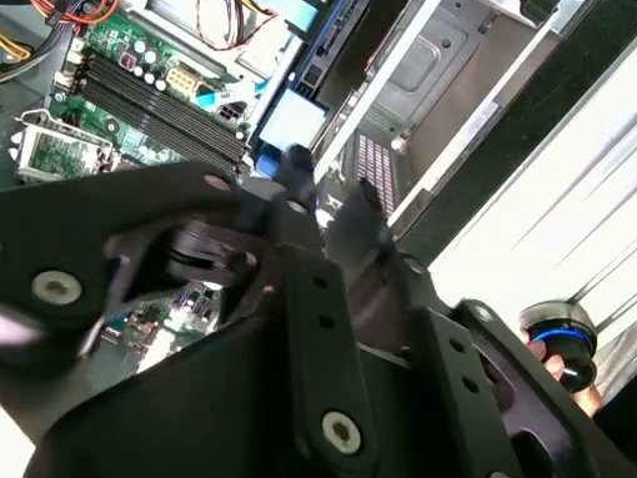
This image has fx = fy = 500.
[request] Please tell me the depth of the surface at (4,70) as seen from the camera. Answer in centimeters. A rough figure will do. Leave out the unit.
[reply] 34
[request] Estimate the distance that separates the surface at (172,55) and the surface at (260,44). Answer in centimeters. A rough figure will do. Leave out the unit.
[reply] 6
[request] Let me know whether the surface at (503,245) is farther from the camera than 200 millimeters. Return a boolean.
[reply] true
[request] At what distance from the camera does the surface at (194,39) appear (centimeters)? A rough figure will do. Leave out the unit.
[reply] 35
